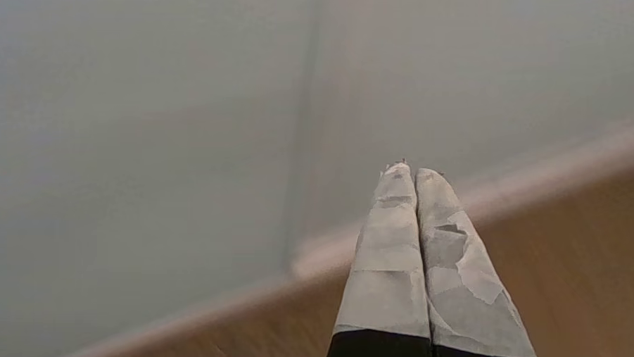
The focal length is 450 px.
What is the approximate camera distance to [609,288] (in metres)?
0.950

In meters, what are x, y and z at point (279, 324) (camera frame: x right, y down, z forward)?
(-0.065, 0.262, 0.811)

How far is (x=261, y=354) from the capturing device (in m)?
0.789

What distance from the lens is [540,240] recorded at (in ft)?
3.279

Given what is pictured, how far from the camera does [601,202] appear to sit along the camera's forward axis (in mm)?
922

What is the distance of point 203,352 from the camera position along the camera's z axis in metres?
0.773

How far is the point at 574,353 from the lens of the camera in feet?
2.821

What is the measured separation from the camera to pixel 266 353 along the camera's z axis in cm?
79.0

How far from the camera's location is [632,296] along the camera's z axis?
0.945 m

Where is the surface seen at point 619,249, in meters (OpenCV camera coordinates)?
(0.724, 0.169, 0.998)

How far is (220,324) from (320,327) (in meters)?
0.173

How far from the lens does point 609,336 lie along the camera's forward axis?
34.97 inches

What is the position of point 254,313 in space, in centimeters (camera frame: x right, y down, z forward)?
(-10.7, 23.6, 79.3)
